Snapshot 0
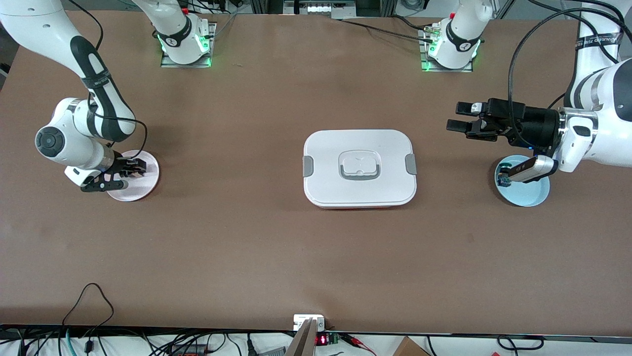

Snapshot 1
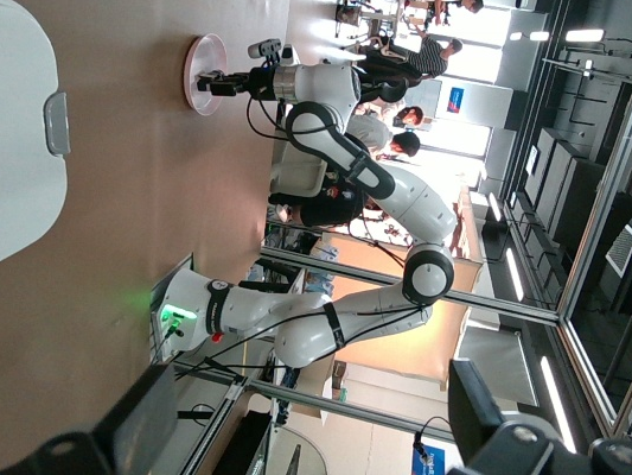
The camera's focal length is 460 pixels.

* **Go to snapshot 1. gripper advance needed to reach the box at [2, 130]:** 24.9 cm.
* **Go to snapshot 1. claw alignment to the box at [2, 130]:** Left: 29.3 cm; up: 9.7 cm.
